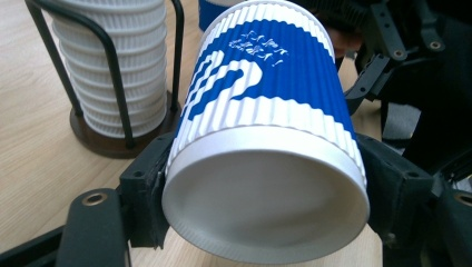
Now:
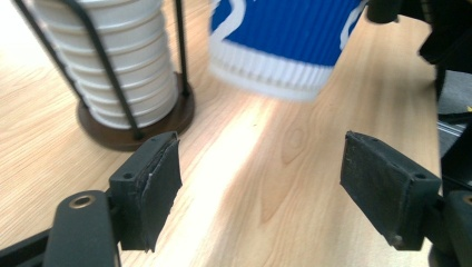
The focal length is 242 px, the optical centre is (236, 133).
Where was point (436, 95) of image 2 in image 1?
[382, 120]
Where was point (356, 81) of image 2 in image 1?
hidden
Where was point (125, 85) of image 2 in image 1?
[127, 99]
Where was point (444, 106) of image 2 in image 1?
[392, 131]
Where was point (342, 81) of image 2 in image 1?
hidden
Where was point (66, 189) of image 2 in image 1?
[58, 191]
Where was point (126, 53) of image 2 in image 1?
[132, 73]
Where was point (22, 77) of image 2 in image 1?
[10, 81]
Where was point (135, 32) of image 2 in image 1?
[143, 57]
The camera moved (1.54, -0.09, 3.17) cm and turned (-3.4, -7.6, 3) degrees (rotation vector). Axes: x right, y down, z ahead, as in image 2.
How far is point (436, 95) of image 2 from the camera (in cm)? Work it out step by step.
In image 1: (382, 120)
Lens distortion: small
Corrected for the turn = (382, 120) rotated by (3.4, 7.6, -3) degrees = (430, 94)
Disparity in x = 430 − 436 = -6 px, too small to triangulate
Estimated depth ≈ 29.9 cm
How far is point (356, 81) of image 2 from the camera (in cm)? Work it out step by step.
In image 1: hidden, so can't triangulate
Estimated depth ≈ 29.5 cm
